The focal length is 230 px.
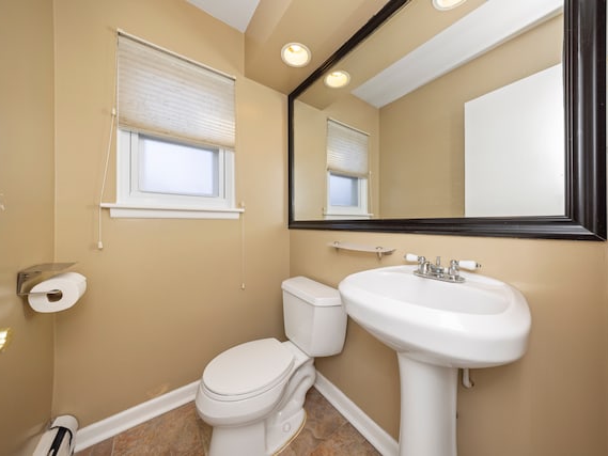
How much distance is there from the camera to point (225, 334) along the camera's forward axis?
1468 millimetres

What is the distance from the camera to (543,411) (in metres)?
0.60

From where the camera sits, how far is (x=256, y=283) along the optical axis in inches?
62.0

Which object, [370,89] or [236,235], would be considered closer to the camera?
[370,89]

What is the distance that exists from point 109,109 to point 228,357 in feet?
4.27

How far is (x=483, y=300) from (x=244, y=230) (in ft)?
4.19

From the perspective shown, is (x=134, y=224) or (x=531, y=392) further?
(x=134, y=224)

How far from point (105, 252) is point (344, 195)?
123 cm

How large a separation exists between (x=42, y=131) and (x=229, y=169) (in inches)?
30.1

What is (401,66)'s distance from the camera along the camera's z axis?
103cm

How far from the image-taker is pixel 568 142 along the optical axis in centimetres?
56

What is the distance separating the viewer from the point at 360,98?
121cm

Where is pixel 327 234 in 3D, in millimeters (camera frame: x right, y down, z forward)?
(149, 39, 1366)

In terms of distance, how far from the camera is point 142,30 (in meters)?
1.22

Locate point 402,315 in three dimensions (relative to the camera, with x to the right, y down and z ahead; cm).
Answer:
(23, 20, 52)

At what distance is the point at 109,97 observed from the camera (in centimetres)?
114

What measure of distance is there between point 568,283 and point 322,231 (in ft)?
3.37

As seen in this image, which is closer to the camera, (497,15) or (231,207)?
(497,15)

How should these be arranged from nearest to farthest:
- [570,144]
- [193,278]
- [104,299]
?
[570,144] < [104,299] < [193,278]

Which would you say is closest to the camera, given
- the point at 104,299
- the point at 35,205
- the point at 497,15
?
the point at 497,15

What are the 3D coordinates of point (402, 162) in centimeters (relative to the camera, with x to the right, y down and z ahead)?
(45, -29, 101)

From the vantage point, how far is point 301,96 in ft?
5.15

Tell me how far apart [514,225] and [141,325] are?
1648 millimetres
